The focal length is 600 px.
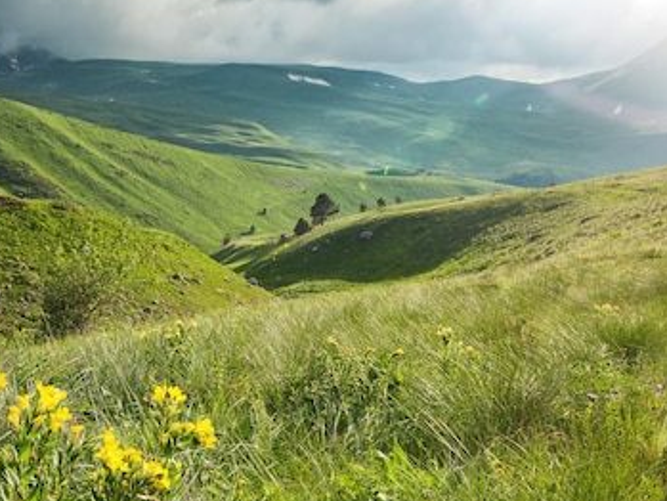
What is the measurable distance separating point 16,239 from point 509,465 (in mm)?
29907

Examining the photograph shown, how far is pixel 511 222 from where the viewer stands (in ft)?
247

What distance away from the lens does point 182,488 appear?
3.24 metres

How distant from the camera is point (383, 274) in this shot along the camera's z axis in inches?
2930

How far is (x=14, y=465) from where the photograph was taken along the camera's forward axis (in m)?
1.89

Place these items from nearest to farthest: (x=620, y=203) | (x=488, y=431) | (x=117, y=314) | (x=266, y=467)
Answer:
(x=266, y=467), (x=488, y=431), (x=117, y=314), (x=620, y=203)

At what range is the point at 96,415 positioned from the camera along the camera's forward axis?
16.3 ft

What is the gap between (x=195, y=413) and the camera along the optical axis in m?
5.03

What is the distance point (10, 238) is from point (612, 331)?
28279 millimetres

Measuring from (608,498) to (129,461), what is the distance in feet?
8.27

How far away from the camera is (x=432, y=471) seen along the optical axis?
3829 millimetres

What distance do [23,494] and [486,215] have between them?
272 feet

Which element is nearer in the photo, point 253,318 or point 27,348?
point 27,348

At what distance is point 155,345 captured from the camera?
7095 mm

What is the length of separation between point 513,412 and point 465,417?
460mm

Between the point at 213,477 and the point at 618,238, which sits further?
the point at 618,238

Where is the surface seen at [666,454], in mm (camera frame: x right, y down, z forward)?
(2299, 1450, 4587)

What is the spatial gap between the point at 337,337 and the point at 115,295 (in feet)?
60.2

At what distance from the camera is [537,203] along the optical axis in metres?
79.7

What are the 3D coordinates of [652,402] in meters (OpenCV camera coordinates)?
(2.76, 1.36, 5.75)

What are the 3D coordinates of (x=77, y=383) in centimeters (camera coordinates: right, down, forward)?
(-260, 135, 572)

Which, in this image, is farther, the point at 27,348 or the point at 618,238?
the point at 618,238

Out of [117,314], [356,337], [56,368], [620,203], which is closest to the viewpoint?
[56,368]
